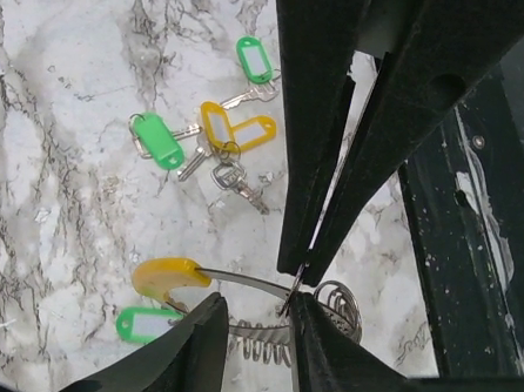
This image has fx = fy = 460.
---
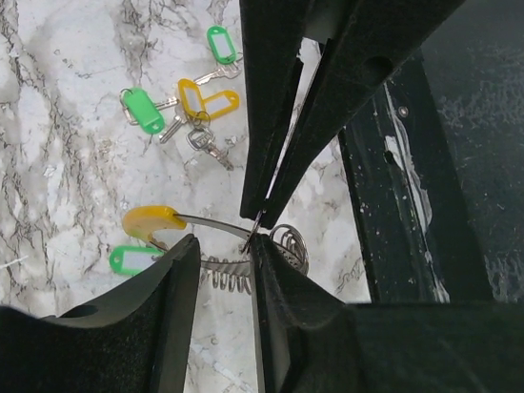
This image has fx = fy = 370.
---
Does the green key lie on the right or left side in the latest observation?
Left.
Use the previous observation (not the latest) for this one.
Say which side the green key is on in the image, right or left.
Left.
